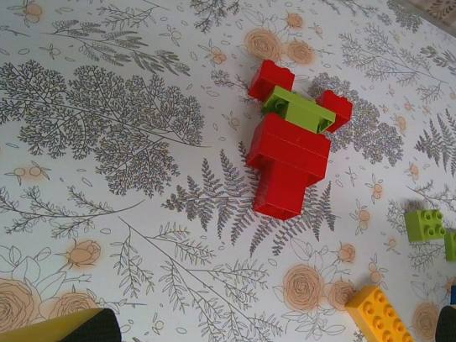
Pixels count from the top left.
- Viewing this photo on a small screen that starts at the top and scrolls down, which of the orange-yellow brick at pixel 369,308 or the green brick at pixel 423,223 comes into view first?
- The green brick
- If the next step is grabbing the orange-yellow brick at pixel 369,308, which way, right or left in the camera image, should the gripper head?
- Right
